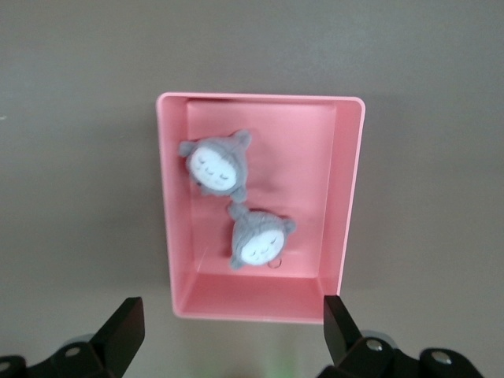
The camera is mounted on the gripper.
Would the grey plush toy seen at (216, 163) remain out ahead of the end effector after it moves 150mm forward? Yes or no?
Yes.
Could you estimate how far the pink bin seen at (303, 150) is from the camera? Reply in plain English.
From where the picture was taken, the pink bin seen at (303, 150) is about 462mm away.
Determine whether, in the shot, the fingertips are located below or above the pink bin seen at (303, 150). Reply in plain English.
The fingertips appear below the pink bin seen at (303, 150) in the shot.
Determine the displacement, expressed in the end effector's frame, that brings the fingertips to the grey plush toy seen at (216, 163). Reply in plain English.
The TCP reaches the grey plush toy seen at (216, 163) after a tool-frame translation of 36mm to the left, 67mm up and 244mm forward.
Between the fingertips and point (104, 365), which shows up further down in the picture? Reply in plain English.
Point (104, 365) is further down in the picture.
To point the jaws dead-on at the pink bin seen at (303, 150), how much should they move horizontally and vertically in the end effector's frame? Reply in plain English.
To line the gripper up with the pink bin seen at (303, 150) in its own frame, it should move 89mm to the right and 85mm up.
